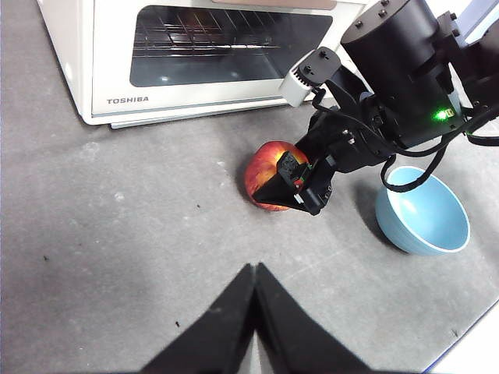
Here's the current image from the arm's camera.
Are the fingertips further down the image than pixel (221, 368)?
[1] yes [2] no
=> 2
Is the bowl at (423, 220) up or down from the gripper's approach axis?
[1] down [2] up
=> 1
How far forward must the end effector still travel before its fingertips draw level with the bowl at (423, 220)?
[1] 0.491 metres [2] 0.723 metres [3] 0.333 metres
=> 3
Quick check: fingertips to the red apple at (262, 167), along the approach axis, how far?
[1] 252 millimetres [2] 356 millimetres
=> 1
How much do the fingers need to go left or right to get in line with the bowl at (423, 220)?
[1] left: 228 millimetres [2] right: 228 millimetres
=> 2
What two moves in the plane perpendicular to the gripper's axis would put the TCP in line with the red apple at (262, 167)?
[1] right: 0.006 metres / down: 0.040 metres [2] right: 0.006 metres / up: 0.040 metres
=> 1
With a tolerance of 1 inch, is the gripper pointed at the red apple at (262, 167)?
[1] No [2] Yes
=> 1
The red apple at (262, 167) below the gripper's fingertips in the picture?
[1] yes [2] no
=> 2
